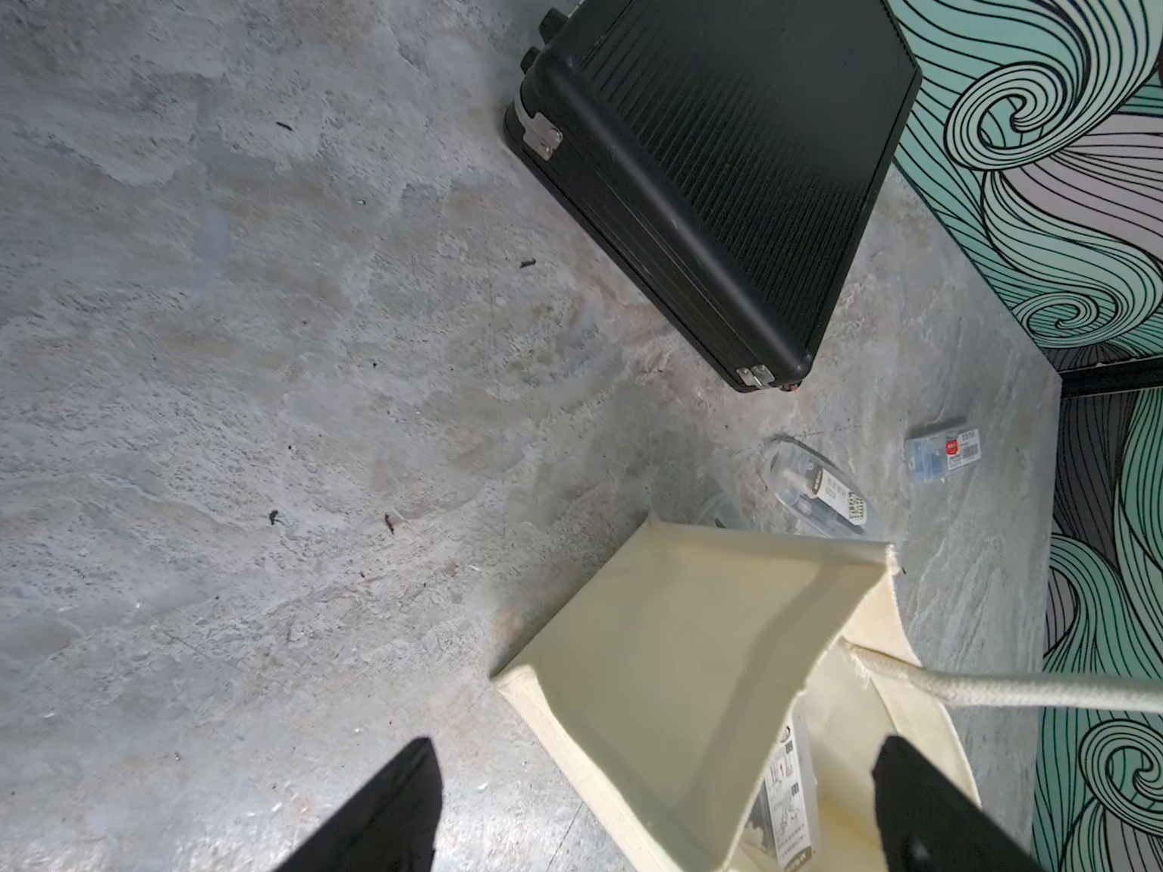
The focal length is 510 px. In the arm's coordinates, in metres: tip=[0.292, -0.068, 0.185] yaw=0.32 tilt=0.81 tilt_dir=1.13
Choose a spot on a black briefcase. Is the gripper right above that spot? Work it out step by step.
Black briefcase: pixel (703, 124)
Where the gripper would land: (433, 608)
Offset right in the image ≈ 0.113 m
Offset up in the image ≈ 0.234 m
Image right, in the arm's axes = (cos(yaw), sin(yaw)) = (cos(0.32), sin(0.32)) = (0.949, 0.315)
Image up, in the arm's axes = (-sin(yaw), cos(yaw)) = (-0.315, 0.949)
Move = offset right · image right + offset up · image up = 0.113 · (0.949, 0.315) + 0.234 · (-0.315, 0.949) = (0.034, 0.258) m
New position = tip + move = (0.292, -0.068) + (0.034, 0.258) = (0.326, 0.190) m
Distance to move = √(0.034² + 0.258²) = 0.260 m
Lined up (within 0.02 m)? 0.260 ≥ 0.02, so no
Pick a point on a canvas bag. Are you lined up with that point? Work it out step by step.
Canvas bag: pixel (714, 623)
Where the gripper would land: (433, 608)
Offset right in the image ≈ 0.085 m
Offset up in the image ≈ -0.001 m
Image right, in the arm's axes = (cos(yaw), sin(yaw)) = (cos(0.32), sin(0.32)) = (0.949, 0.315)
Image up, in the arm's axes = (-sin(yaw), cos(yaw)) = (-0.315, 0.949)
Move = offset right · image right + offset up · image up = 0.085 · (0.949, 0.315) + (-0.001) · (-0.315, 0.949) = (0.081, 0.026) m
New position = tip + move = (0.292, -0.068) + (0.081, 0.026) = (0.373, -0.042) m
Distance to move = √(0.081² + 0.026²) = 0.085 m
Lined up (within 0.02 m)? 0.085 ≥ 0.02, so no
